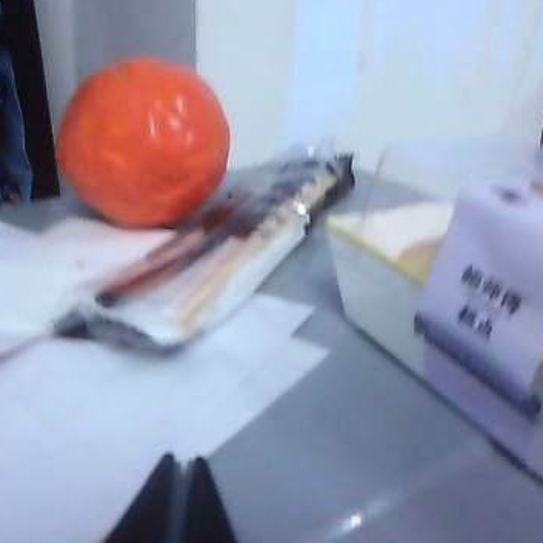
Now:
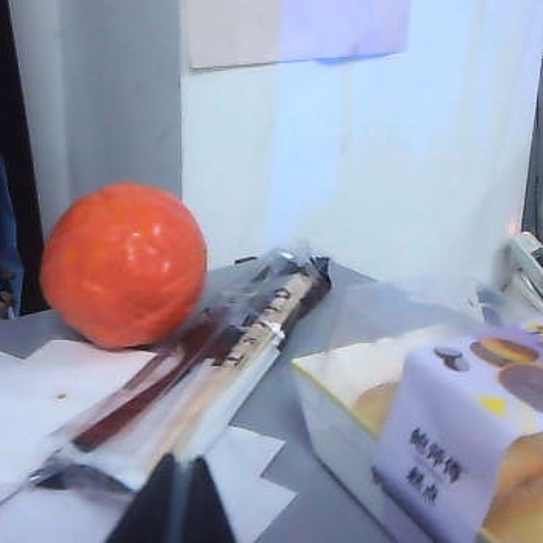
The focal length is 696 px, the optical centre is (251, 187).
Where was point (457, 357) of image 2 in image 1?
[516, 193]
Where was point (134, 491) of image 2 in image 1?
[160, 343]
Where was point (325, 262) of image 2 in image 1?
[349, 159]
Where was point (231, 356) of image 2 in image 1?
[256, 232]
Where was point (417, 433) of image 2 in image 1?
[469, 271]
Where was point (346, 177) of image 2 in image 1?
[363, 97]
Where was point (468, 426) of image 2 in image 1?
[532, 254]
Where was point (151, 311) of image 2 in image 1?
[173, 186]
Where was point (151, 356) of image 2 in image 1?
[172, 233]
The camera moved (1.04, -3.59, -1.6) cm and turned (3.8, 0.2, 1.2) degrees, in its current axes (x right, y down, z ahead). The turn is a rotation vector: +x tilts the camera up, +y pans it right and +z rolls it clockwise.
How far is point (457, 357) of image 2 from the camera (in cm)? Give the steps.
Same point in image 1: (516, 193)
Lens distortion: small
Without the rotation = (516, 193) rotated by (-3.8, -0.2, -1.2) degrees = (514, 234)
Disparity in y = 234 - 357 = -123 px
Pixels from centre = 234 - 187 = 47 px
Depth = (focal length * move down - pixels from centre * move ahead) / disparity = (696 * (-3.59) - 47 * (-1.6)) / (-123) = (-2498.64 - (-75.2)) / (-123) = -2423.44 / (-123) = 19.7 cm
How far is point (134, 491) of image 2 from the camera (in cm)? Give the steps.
Same point in image 1: (160, 343)
Lens distortion: small
Without the rotation = (160, 343) rotated by (-3.8, -0.2, -1.2) degrees = (160, 394)
Disparity in y = 394 - 491 = -97 px
Pixels from centre = 394 - 187 = 207 px
Depth = (focal length * move down - pixels from centre * move ahead) / disparity = (696 * (-3.59) - 207 * (-1.6)) / (-97) = (-2498.64 - (-331.2)) / (-97) = -2167.44 / (-97) = 22.3 cm
